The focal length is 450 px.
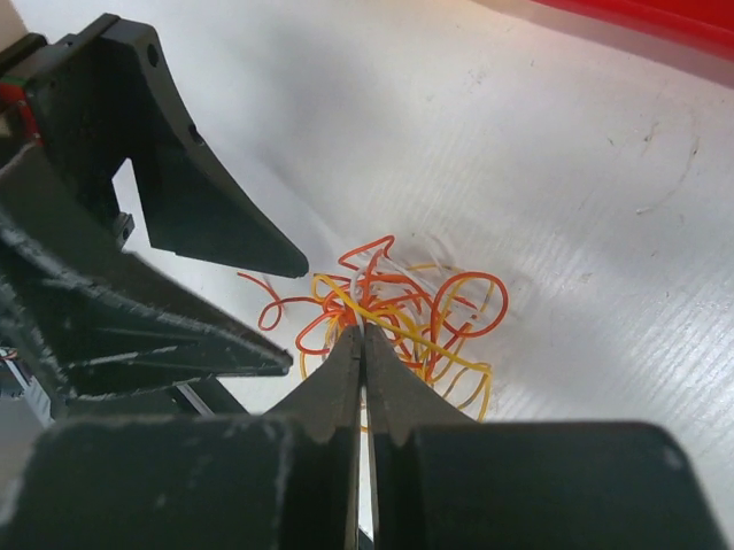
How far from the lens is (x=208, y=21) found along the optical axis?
0.297m

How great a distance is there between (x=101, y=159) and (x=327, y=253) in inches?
4.66

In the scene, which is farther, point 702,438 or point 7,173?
point 702,438

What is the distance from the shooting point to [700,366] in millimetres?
170

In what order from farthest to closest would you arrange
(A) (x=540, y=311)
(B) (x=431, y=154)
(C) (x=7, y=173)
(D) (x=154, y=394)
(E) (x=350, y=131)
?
(D) (x=154, y=394) > (E) (x=350, y=131) > (B) (x=431, y=154) > (A) (x=540, y=311) > (C) (x=7, y=173)

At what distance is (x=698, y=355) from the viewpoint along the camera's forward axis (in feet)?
0.559

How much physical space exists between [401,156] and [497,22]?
0.075m

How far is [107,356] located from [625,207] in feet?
0.676

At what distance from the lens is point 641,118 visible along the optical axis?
180 mm

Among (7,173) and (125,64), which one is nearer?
(7,173)

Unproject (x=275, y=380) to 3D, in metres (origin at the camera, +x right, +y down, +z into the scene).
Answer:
(-0.055, 0.063, 0.268)

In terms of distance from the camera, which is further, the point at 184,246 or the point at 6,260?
the point at 184,246

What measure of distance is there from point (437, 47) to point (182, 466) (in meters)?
0.233

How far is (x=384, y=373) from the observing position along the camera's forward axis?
100 millimetres

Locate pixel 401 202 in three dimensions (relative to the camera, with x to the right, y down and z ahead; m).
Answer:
(0.017, -0.037, 0.229)

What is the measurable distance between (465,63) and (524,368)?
0.477 feet

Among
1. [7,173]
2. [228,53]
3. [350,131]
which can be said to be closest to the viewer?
[7,173]

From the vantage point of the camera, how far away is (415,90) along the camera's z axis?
226mm

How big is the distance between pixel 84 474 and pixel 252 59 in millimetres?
292

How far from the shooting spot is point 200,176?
0.183 m

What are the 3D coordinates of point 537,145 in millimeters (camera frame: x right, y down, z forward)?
(76, -58, 199)

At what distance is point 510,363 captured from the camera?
0.666 ft

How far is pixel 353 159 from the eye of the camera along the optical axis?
24.3cm
